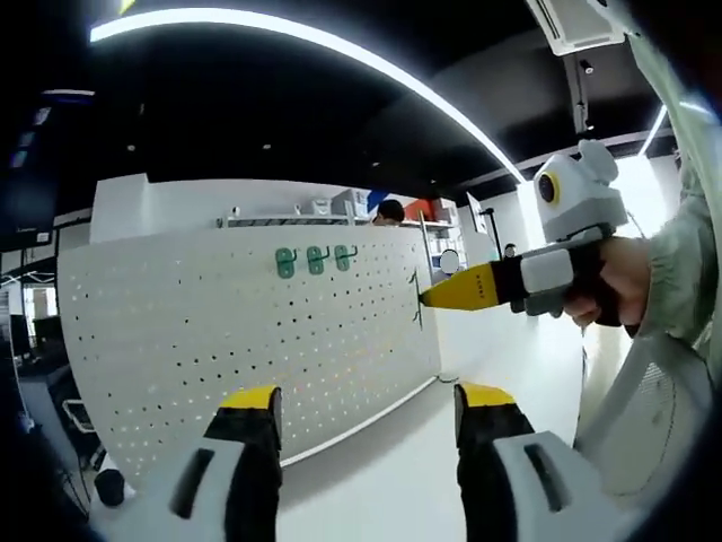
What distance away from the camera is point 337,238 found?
1.304 ft

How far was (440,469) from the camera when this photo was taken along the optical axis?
9.20 inches

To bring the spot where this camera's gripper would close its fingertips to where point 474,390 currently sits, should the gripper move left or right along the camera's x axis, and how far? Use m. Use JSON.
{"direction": "right", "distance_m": 0.054}

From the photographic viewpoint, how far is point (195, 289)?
245 mm

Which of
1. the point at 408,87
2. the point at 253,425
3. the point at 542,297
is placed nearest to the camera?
the point at 253,425

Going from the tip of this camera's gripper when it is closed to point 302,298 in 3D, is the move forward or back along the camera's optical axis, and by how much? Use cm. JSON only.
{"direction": "forward", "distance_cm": 22.0}

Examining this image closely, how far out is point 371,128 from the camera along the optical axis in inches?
98.87

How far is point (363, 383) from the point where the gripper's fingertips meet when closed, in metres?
0.31

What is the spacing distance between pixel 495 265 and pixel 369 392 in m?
0.36

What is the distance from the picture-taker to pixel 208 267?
0.26 metres

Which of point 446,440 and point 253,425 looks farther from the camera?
point 446,440

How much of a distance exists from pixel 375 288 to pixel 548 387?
41.0cm

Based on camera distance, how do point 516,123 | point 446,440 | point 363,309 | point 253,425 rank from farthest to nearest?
point 516,123, point 363,309, point 446,440, point 253,425

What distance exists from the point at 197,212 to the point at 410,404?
2.82 metres

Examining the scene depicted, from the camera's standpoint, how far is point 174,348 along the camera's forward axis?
0.707 ft

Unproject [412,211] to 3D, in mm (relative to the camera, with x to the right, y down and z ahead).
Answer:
(923, -1280, 4576)

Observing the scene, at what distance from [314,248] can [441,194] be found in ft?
16.61

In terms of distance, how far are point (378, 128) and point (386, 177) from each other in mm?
1239

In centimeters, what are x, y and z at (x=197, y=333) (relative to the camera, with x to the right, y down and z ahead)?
(-21.0, 7.2, 24.0)

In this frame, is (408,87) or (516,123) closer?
(408,87)

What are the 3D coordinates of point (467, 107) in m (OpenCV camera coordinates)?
(1.294, -2.138, 2.279)

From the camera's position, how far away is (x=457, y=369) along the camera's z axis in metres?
0.56

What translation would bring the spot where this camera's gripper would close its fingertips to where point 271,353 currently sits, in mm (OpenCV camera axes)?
(-128, 57, 177)

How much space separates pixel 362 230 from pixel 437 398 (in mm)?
373

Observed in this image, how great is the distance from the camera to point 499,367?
0.49m

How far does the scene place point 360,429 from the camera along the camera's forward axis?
0.37 metres

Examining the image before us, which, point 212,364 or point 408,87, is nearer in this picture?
point 212,364
